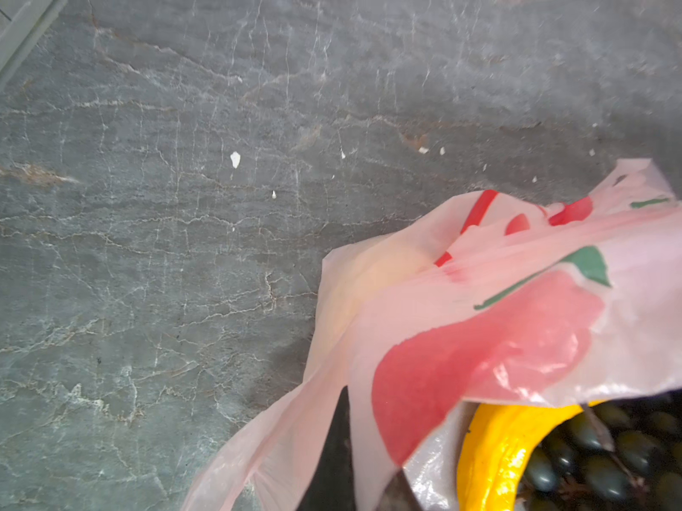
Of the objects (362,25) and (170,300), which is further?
(362,25)

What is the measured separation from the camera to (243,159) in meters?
0.19

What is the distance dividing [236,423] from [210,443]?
1.6 centimetres

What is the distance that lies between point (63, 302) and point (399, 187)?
0.21 meters

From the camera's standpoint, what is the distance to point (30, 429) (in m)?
0.16

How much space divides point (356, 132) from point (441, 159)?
0.06 metres

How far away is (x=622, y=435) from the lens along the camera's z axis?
14.1 centimetres

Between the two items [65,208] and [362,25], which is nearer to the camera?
[65,208]

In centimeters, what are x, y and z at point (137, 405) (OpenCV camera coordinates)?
(-11.0, 7.6, 16.6)

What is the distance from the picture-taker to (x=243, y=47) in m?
0.21

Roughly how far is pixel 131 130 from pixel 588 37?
36.7 cm

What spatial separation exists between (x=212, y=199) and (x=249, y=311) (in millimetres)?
72

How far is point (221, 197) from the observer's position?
7.38 inches

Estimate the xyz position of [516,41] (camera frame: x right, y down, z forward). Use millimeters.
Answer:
(146, -167, 222)

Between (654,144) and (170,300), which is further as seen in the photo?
(654,144)

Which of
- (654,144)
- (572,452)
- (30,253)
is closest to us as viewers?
(572,452)

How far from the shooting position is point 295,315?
0.18m

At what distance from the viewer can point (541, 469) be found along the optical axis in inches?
5.96

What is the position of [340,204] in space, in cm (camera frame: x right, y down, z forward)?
(0.0, -3.3, 19.1)

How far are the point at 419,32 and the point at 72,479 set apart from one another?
1.124ft

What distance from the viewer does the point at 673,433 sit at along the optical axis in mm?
133

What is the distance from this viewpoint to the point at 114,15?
205 mm

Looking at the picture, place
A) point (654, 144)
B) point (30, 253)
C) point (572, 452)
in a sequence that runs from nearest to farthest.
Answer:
point (572, 452) < point (30, 253) < point (654, 144)
